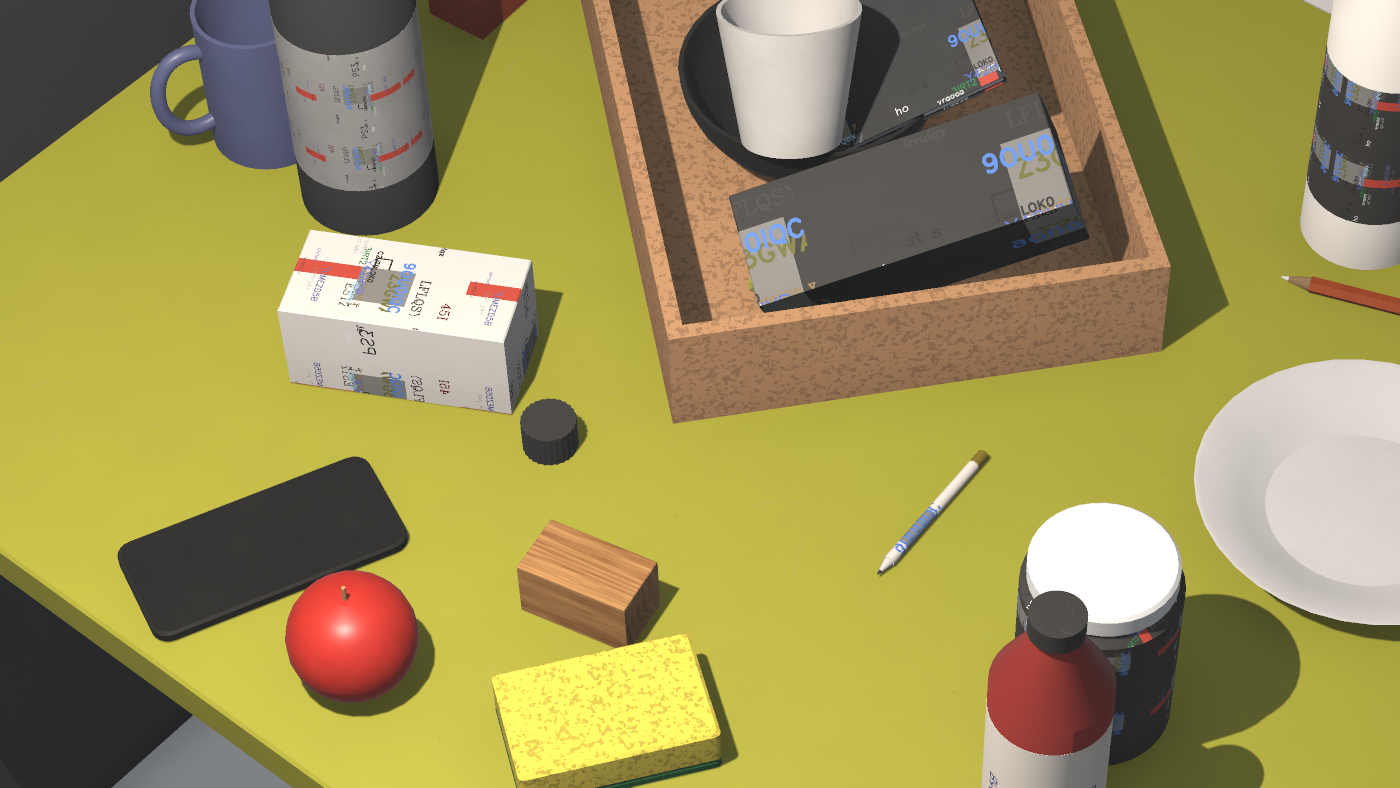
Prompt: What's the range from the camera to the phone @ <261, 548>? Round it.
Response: 1.9 metres

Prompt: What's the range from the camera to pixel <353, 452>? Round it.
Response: 2.0 metres

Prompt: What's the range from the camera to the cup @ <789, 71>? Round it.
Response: 2.0 metres

